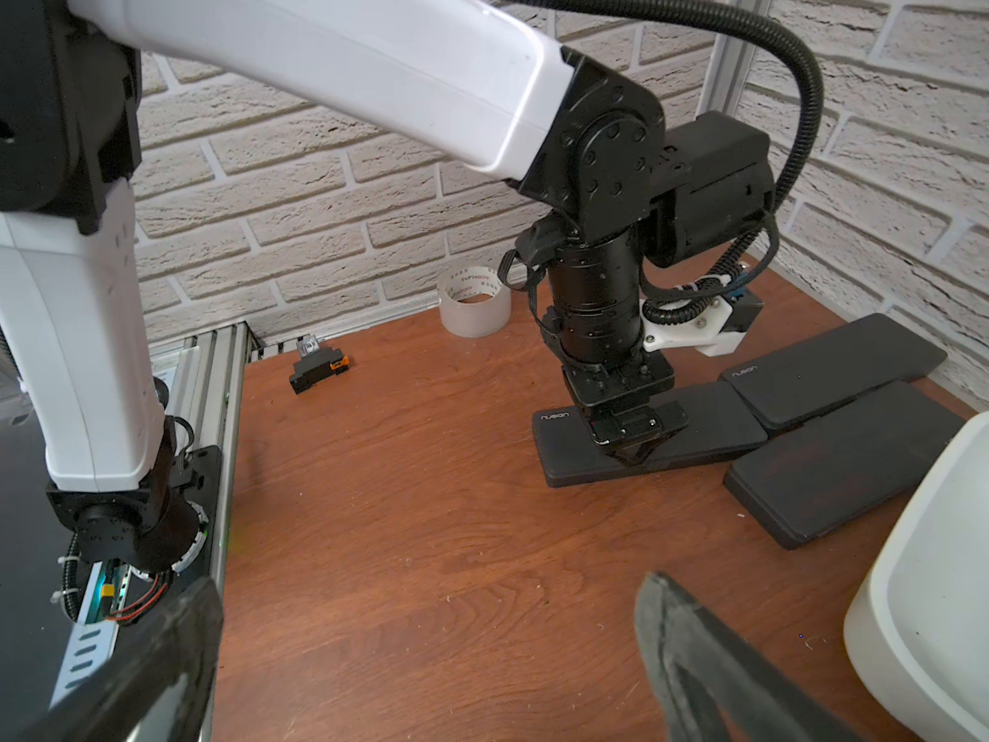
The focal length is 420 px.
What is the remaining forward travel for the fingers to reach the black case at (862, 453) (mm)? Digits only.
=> 225
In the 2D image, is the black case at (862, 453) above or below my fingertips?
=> above
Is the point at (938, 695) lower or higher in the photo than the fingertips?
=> lower
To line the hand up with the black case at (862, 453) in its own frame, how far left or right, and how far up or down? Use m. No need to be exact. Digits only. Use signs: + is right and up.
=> (+0.36, -0.13)
